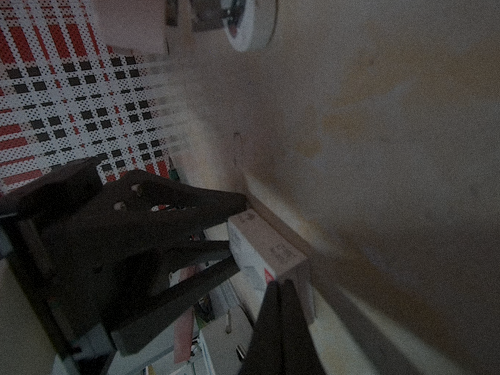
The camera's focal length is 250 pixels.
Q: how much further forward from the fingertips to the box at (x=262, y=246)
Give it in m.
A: 0.018 m
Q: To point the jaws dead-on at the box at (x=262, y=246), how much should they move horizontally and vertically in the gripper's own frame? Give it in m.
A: left 0.005 m, up 0.007 m
